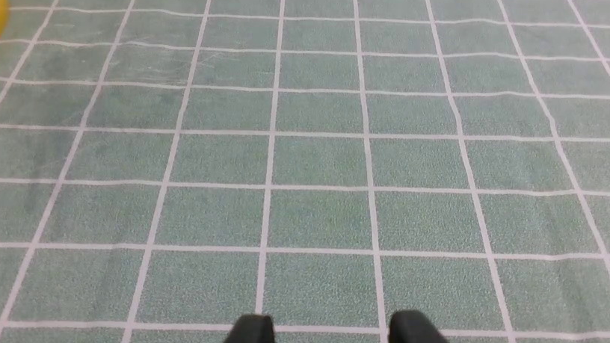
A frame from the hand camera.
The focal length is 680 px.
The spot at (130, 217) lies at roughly 30.2 centimeters from the camera.
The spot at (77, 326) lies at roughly 25.8 centimeters from the camera.
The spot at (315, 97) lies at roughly 37.6 centimeters from the camera.
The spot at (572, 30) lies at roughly 43.6 centimeters from the camera.
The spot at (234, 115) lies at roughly 36.1 centimeters from the camera.
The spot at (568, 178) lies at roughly 32.9 centimeters from the camera.
